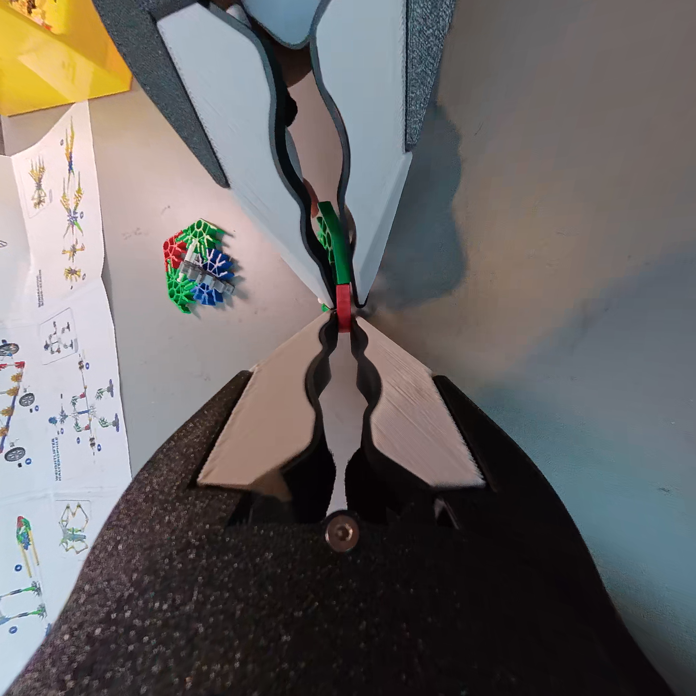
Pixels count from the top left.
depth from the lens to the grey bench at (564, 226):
0.119 m
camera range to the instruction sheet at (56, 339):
0.304 m
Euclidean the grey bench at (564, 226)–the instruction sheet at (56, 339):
0.435 m
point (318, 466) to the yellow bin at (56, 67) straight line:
0.370 m
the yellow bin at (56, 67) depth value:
0.230 m
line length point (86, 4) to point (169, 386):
0.271 m
